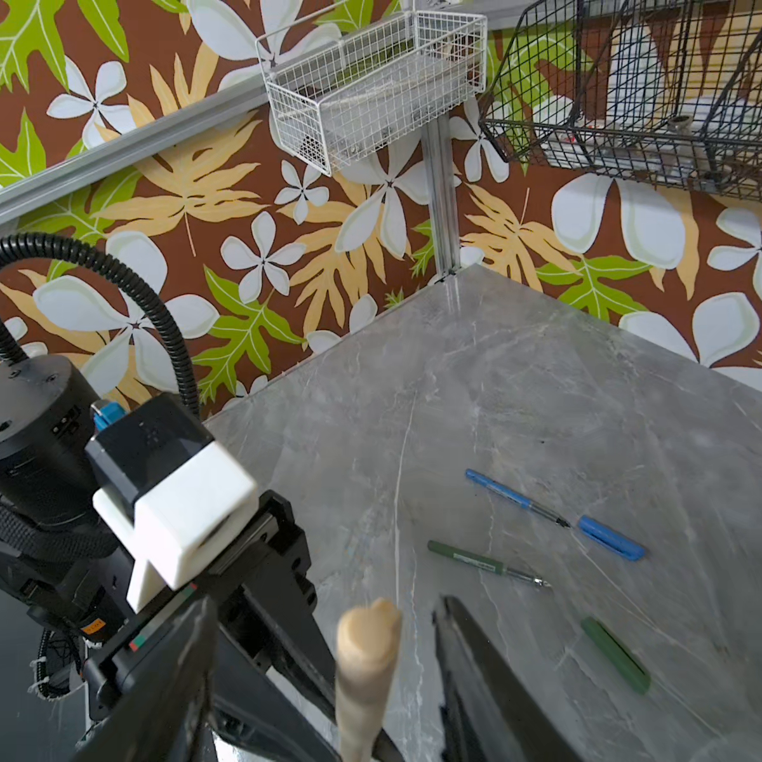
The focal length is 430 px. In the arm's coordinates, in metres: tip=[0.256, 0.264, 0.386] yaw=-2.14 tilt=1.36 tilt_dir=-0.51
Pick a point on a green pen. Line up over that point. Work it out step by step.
Green pen: at (482, 564)
Where the gripper would land: (343, 661)
Gap right in the picture ≈ 0.076 m
Gap up in the picture ≈ 0.198 m
Picture right, in the arm's axes = (cos(yaw), sin(yaw)) = (cos(-2.14), sin(-2.14)) = (-0.539, -0.842)
Picture up, in the arm's axes = (-sin(yaw), cos(yaw)) = (0.842, -0.539)
Move = gap right × picture right + gap up × picture up = 0.076 × (-0.539, -0.842) + 0.198 × (0.842, -0.539) = (0.126, -0.171) m
Goal = tip + move = (0.256, 0.264) + (0.126, -0.171) = (0.382, 0.093) m
Length of the move = √(0.126² + (-0.171)²) = 0.212 m
Already lined up (within 0.02 m)? 0.212 ≥ 0.02, so no
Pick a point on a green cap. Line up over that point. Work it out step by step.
Green cap: at (616, 653)
Where the gripper would land: (343, 661)
Gap right in the picture ≈ 0.163 m
Gap up in the picture ≈ 0.109 m
Picture right, in the arm's axes = (cos(yaw), sin(yaw)) = (cos(-2.14), sin(-2.14)) = (-0.539, -0.842)
Picture up, in the arm's axes = (-sin(yaw), cos(yaw)) = (0.842, -0.539)
Move = gap right × picture right + gap up × picture up = 0.163 × (-0.539, -0.842) + 0.109 × (0.842, -0.539) = (0.004, -0.196) m
Goal = tip + move = (0.256, 0.264) + (0.004, -0.196) = (0.260, 0.068) m
Length of the move = √(0.004² + (-0.196)²) = 0.196 m
Already lined up (within 0.02 m)? 0.196 ≥ 0.02, so no
